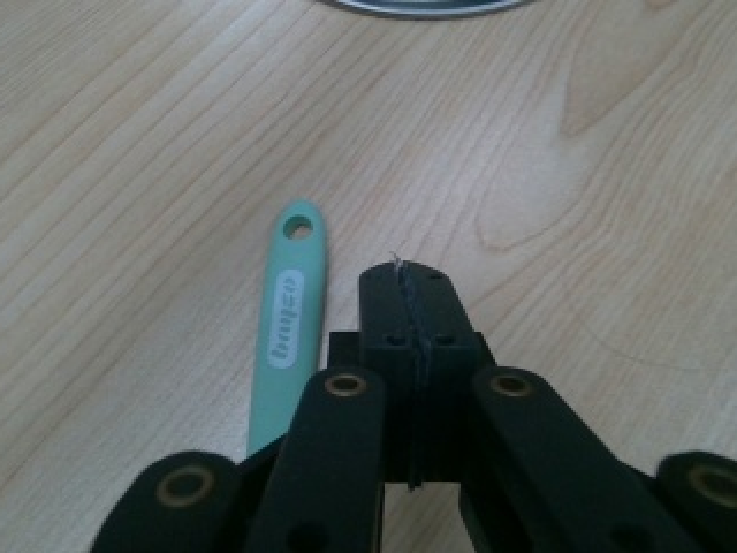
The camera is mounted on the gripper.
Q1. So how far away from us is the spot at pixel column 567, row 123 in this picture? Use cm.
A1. 14.4 centimetres.

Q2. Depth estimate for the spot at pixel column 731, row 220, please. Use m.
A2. 0.132 metres.

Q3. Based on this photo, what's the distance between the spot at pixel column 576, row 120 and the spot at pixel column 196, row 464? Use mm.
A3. 134 millimetres.

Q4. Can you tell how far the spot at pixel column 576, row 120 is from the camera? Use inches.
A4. 5.7 inches.

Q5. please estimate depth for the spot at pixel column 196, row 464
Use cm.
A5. 6.0 centimetres.

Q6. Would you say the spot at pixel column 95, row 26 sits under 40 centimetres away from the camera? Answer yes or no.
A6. Yes.

